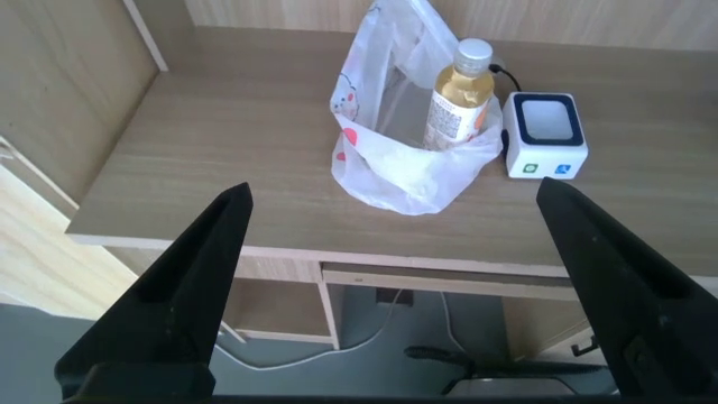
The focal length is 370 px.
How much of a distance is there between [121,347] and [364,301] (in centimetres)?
109.5

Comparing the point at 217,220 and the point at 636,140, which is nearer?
the point at 217,220

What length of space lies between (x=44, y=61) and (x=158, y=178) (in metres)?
0.180

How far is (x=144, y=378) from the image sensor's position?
0.066 m

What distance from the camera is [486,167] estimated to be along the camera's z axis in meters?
0.526

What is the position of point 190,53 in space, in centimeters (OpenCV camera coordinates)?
(-29.5, -27.7, 66.6)

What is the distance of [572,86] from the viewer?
0.631m

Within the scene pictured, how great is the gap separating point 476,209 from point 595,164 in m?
0.203

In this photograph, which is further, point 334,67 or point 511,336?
point 511,336

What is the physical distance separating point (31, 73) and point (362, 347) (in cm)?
92.2

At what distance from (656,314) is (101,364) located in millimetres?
108

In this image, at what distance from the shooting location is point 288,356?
104.5 centimetres

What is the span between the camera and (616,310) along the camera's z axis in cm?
9.0

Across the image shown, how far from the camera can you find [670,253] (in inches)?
18.02

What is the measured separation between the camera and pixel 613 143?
1.834 ft

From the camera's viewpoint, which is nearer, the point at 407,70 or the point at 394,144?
the point at 394,144

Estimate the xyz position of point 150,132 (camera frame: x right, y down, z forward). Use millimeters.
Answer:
(-304, -112, 555)

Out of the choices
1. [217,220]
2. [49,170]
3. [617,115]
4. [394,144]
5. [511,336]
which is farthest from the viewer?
[511,336]

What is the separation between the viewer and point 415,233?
0.464 meters

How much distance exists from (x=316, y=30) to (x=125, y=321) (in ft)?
2.377

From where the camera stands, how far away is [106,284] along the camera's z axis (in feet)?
2.450

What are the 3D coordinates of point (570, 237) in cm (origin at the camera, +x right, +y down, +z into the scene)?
(6.3, 0.8, 10.9)

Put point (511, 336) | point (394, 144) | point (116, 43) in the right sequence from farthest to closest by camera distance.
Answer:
point (511, 336)
point (116, 43)
point (394, 144)
